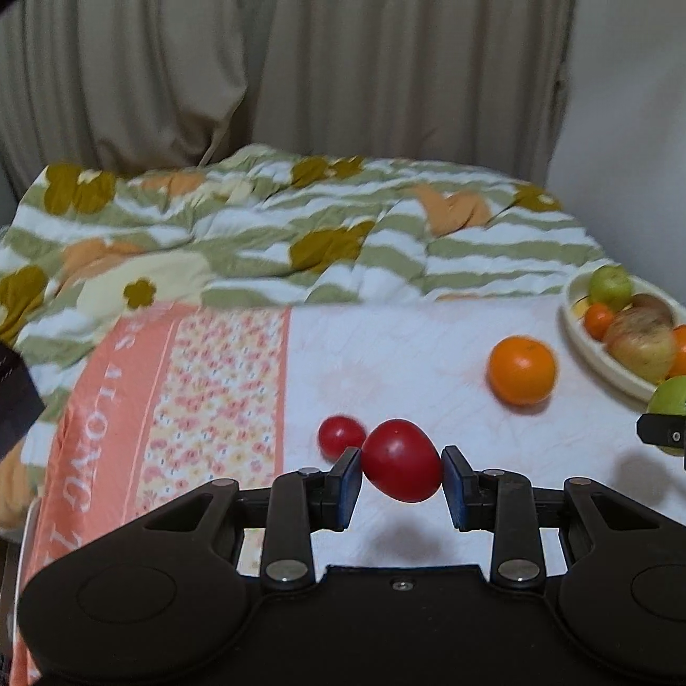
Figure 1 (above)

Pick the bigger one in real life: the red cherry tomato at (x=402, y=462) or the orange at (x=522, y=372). The orange
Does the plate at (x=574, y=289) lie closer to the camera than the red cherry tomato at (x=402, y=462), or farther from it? Farther
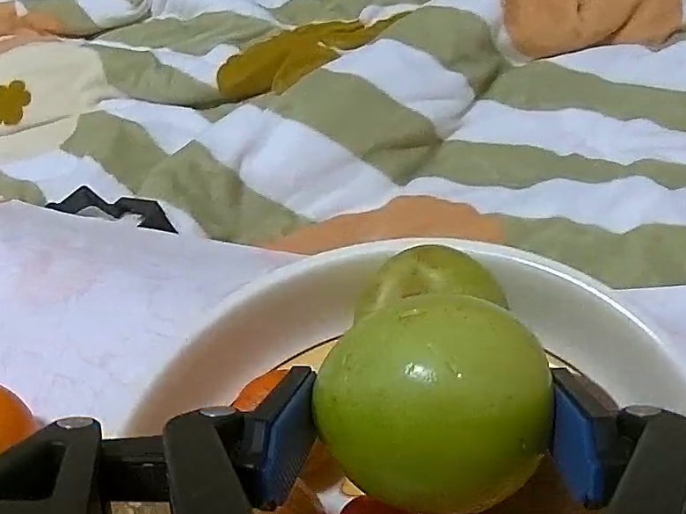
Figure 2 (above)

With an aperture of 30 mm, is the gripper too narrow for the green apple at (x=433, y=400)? Yes
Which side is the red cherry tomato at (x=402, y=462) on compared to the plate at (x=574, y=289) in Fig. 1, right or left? Left
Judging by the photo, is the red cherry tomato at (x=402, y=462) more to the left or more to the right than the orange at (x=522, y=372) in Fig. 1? Left
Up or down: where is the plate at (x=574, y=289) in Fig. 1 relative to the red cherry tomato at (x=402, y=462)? Up
